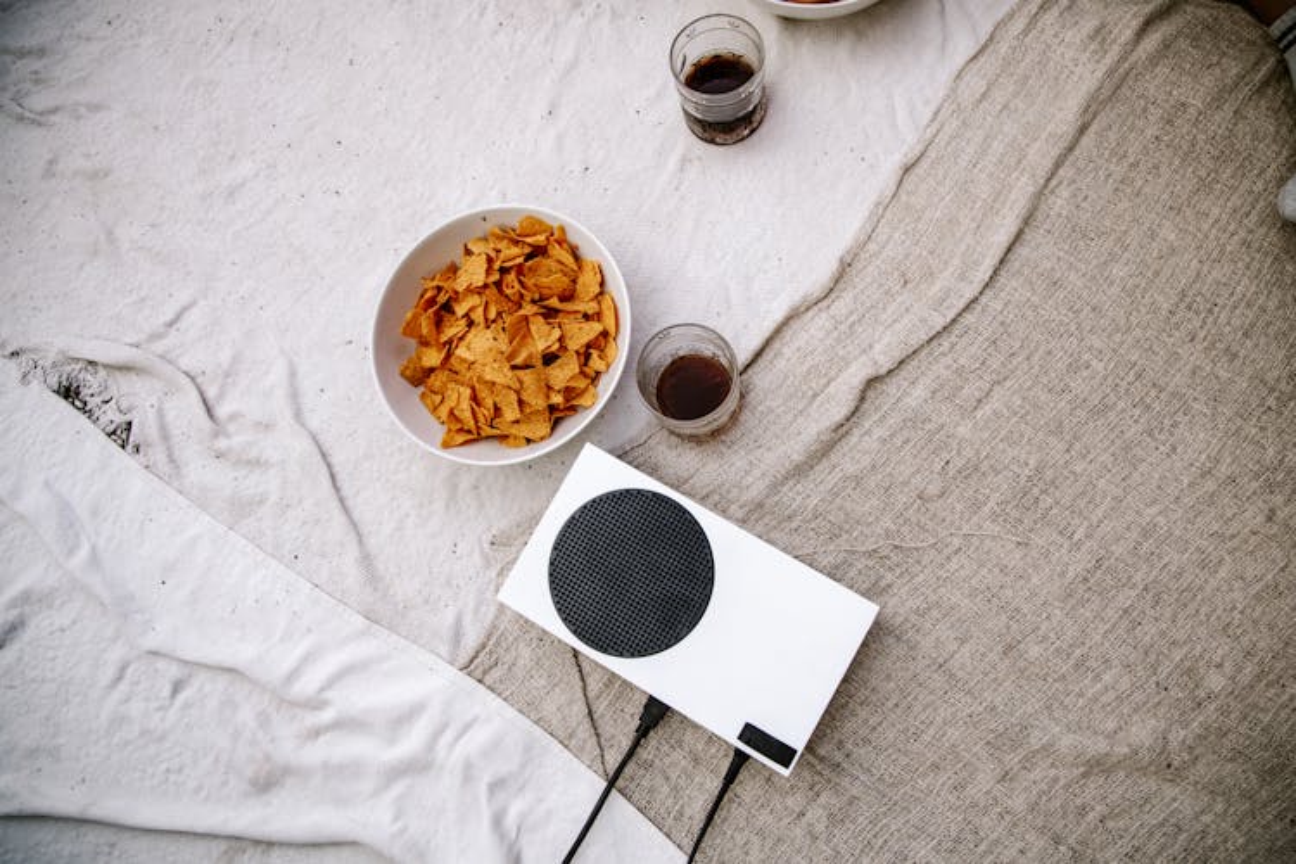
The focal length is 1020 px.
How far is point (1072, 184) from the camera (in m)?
0.836
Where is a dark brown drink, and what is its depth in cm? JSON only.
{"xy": [721, 83], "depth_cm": 87.5}
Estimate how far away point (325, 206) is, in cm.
92.4
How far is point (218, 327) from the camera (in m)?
0.912
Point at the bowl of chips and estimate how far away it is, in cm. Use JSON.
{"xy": [501, 336], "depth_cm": 79.1}
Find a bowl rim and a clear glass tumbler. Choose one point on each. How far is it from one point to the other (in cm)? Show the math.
Bowl rim: at (574, 419), depth: about 81.3 cm
Clear glass tumbler: at (719, 78), depth: about 87.7 cm
Gap across the image: about 31.6 cm
Depth gap = 87.7 - 81.3 = 6.4 cm
Distance = sqrt(gap across the image^2 + depth gap^2) = sqrt(31.6^2 + 6.4^2) = 32.2 cm
